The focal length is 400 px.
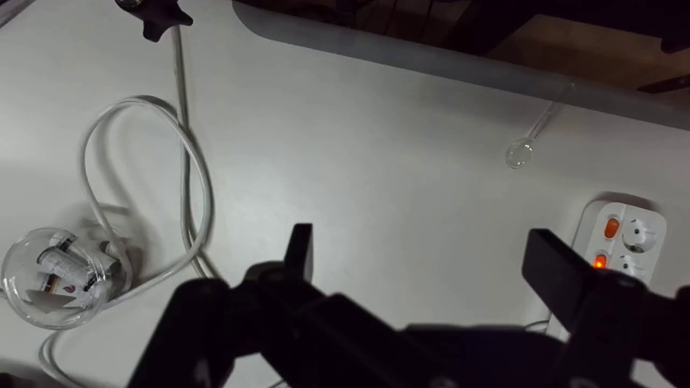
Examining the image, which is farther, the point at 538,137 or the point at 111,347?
the point at 111,347

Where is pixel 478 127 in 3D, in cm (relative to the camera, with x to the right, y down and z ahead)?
(15.9, -8.3, 47.6)

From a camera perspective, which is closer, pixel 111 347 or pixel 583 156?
pixel 583 156

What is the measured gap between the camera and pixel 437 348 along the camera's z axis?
8.8 cm

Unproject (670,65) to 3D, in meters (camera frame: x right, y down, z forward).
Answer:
(1.001, -0.404, 1.224)

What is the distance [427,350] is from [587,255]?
452mm

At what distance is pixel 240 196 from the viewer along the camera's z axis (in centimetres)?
49.6

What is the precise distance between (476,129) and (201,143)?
33.7 cm

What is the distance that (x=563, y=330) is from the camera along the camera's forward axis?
1.558ft

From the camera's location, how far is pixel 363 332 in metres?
0.086

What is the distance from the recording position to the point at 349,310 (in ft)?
0.306

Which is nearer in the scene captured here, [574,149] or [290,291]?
[290,291]

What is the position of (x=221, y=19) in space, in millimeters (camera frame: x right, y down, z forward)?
(-150, -211, 472)

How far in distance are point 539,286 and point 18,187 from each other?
0.605m

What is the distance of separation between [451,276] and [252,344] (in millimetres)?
417

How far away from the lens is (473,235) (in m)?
0.490

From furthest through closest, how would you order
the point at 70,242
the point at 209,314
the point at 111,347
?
1. the point at 111,347
2. the point at 70,242
3. the point at 209,314

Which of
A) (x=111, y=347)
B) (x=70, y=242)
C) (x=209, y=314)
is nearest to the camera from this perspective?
(x=209, y=314)

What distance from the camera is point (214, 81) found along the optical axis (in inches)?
18.92

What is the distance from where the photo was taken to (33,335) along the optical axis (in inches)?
20.73

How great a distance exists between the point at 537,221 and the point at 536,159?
75mm

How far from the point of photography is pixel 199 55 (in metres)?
0.478

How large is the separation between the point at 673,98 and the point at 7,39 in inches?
31.58
